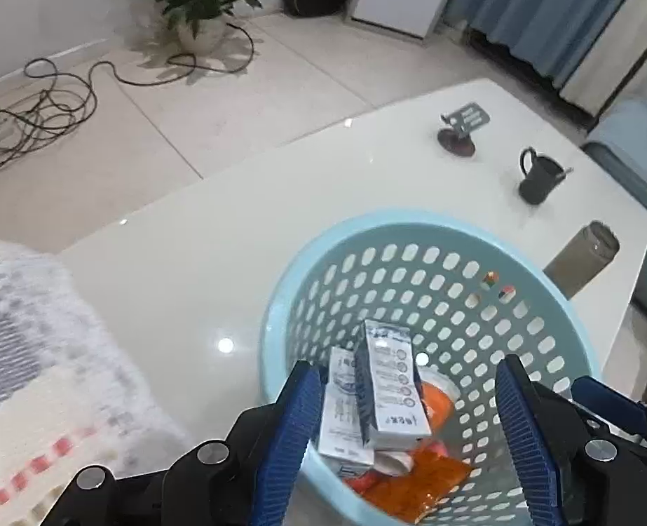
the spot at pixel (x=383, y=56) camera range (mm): 1991
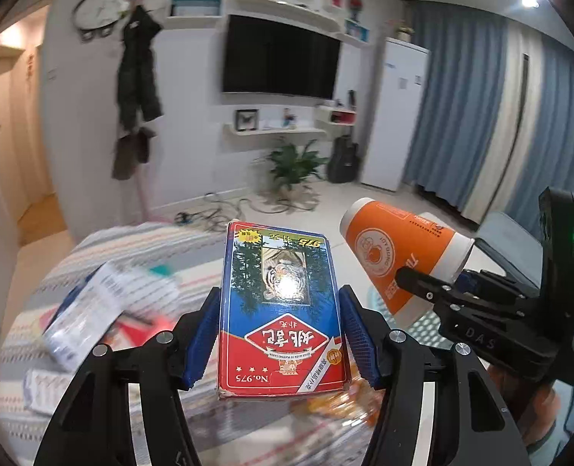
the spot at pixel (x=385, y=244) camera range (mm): 179
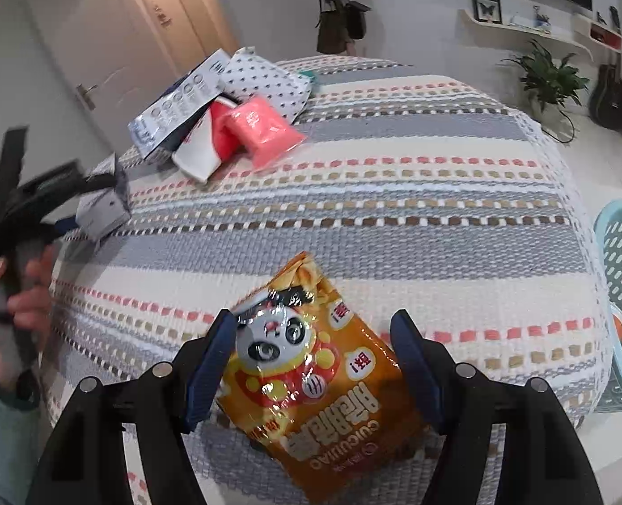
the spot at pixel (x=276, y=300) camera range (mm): 125
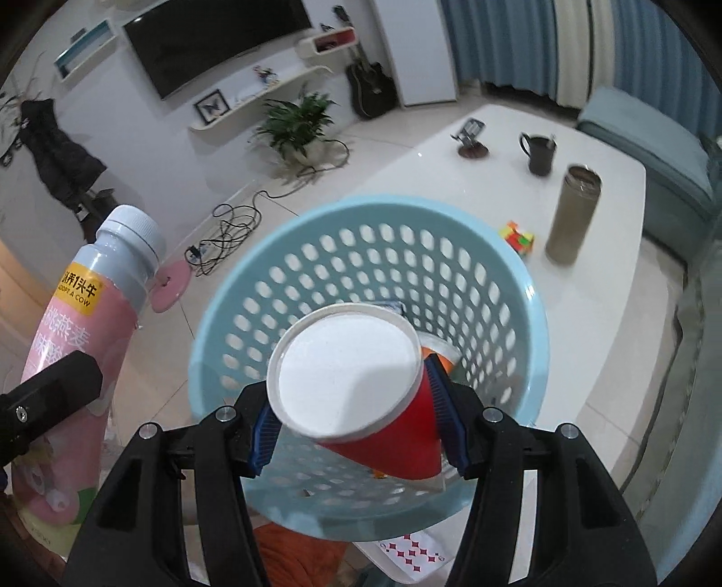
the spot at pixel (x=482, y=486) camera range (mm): 49
